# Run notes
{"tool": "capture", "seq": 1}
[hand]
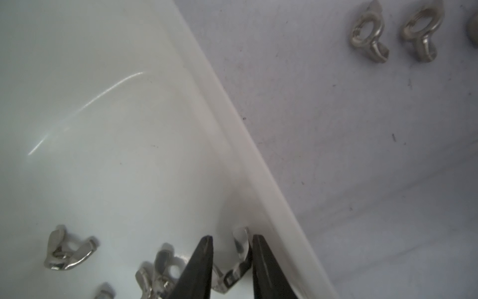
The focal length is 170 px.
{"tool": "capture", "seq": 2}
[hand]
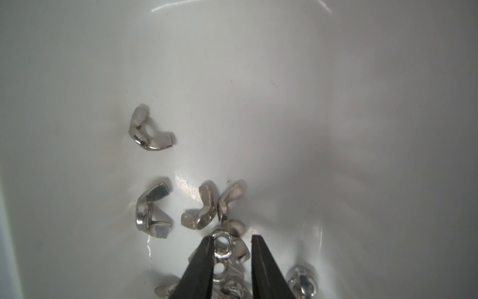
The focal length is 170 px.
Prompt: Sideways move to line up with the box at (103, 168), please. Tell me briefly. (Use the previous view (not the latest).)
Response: 9.1 cm left, approximately.

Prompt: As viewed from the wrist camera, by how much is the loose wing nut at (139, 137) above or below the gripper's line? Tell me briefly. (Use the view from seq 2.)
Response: Around 4.4 cm up, I think.

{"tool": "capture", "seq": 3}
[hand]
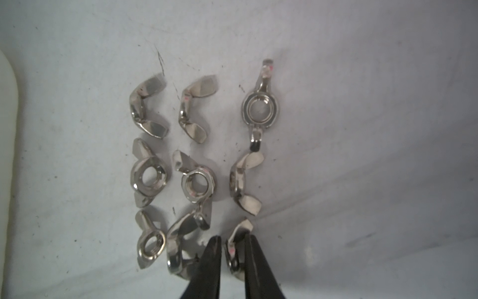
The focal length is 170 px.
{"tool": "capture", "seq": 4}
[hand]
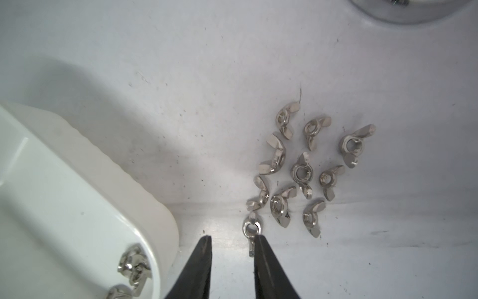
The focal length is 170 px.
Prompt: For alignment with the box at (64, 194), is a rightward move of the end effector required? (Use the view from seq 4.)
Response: no

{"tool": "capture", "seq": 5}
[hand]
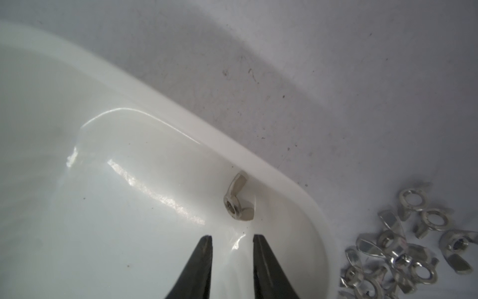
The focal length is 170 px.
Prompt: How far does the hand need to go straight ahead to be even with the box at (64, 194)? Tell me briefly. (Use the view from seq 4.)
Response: Roughly 8.0 cm ahead of the tips.

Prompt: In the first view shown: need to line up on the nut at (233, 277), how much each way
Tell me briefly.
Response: Correction is 0.1 cm left and 1.9 cm down.

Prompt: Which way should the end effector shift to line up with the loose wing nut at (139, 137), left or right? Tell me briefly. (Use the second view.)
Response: From what I can see, left.

